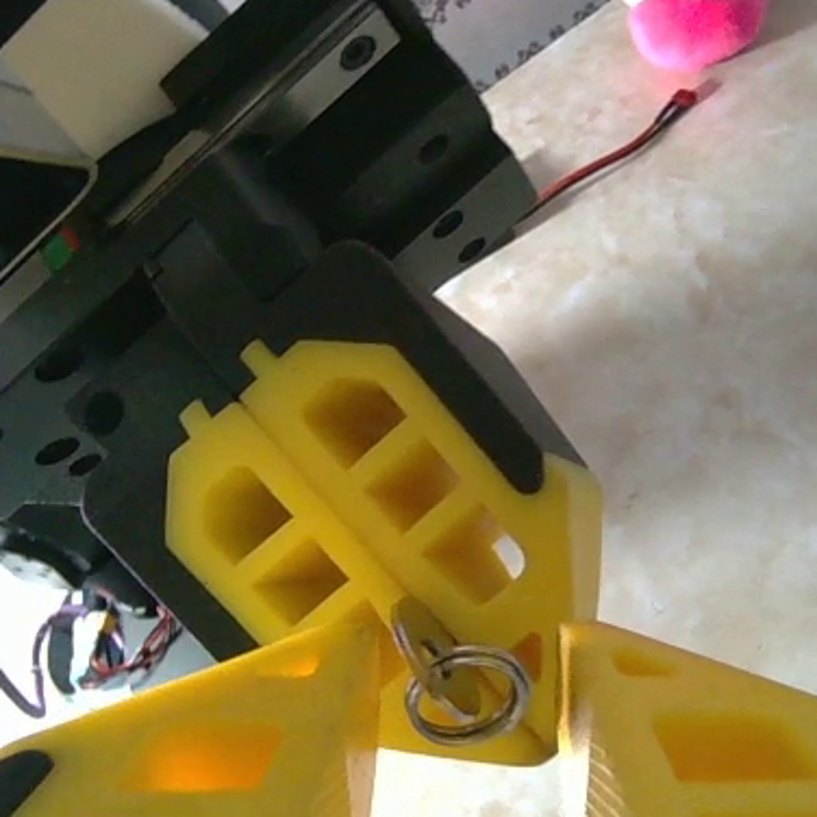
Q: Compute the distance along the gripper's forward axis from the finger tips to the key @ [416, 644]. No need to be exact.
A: around 1 cm
